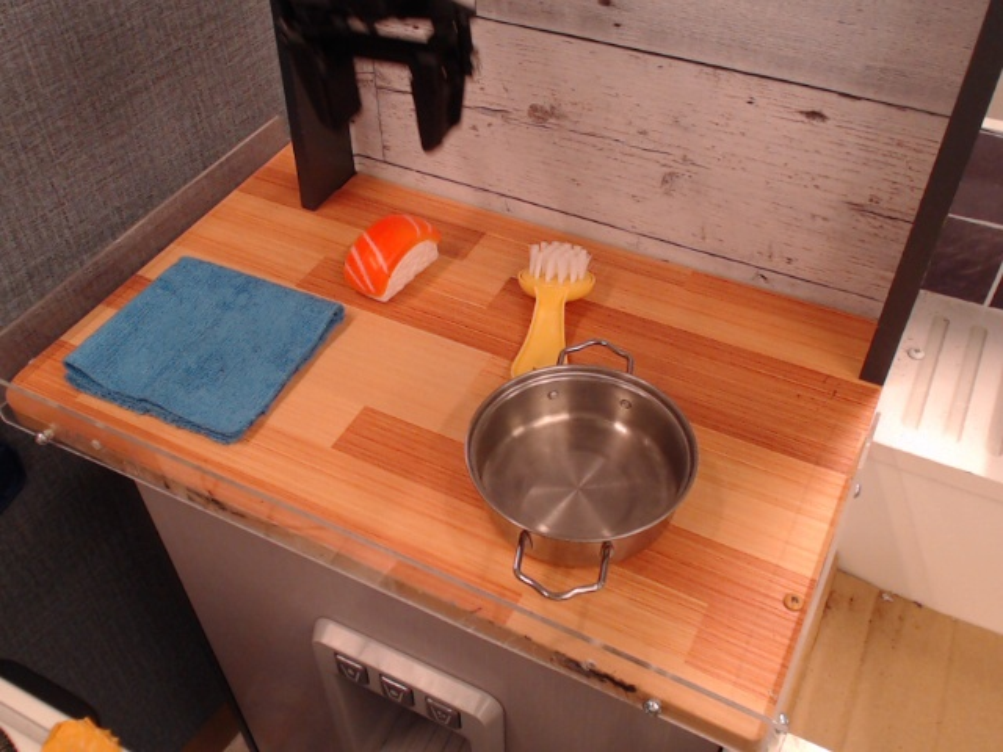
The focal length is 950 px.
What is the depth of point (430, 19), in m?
0.41
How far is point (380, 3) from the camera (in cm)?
41.2
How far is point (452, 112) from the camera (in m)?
0.46
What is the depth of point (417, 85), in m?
0.43
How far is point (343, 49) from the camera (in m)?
0.45
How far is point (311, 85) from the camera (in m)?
0.46
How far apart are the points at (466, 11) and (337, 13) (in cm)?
5.9
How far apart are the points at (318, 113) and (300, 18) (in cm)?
4.6
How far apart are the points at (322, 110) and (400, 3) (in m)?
0.07
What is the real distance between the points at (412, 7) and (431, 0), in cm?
0.9
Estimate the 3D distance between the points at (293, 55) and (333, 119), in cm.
3.7
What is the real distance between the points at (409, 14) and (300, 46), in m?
0.06
